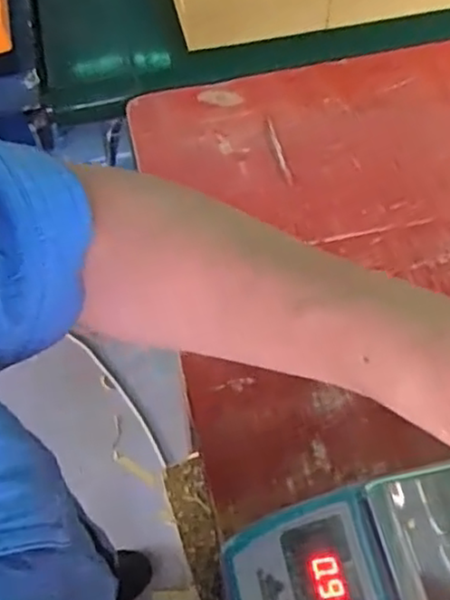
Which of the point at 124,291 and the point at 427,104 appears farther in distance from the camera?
the point at 427,104

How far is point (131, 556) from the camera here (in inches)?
50.86

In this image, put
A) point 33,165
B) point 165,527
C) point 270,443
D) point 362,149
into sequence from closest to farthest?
point 33,165
point 270,443
point 362,149
point 165,527

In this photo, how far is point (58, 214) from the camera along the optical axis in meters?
0.301

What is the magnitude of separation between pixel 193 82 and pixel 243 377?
0.339m

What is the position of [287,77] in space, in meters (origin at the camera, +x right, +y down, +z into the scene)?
(0.068, -0.241, 0.729)

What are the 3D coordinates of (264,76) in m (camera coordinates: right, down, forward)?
(0.043, -0.241, 0.725)

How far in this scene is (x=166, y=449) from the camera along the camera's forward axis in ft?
4.359

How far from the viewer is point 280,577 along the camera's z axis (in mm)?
446

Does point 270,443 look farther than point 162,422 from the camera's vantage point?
No

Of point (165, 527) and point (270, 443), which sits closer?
point (270, 443)

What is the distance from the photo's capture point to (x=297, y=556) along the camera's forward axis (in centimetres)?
44.5

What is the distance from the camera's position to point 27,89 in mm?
689

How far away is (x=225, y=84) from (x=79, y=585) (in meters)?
0.546

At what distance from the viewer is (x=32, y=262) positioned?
30.1 centimetres

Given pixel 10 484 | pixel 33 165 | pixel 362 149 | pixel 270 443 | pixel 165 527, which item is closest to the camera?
pixel 10 484

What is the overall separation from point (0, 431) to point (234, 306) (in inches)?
4.25

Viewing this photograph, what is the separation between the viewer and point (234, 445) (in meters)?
0.538

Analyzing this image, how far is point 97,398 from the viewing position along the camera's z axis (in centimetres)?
143.0

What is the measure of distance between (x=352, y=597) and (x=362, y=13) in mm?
588

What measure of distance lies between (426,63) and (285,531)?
525mm

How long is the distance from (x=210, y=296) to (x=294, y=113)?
1.518 feet

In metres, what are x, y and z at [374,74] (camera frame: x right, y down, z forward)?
(0.162, -0.245, 0.736)
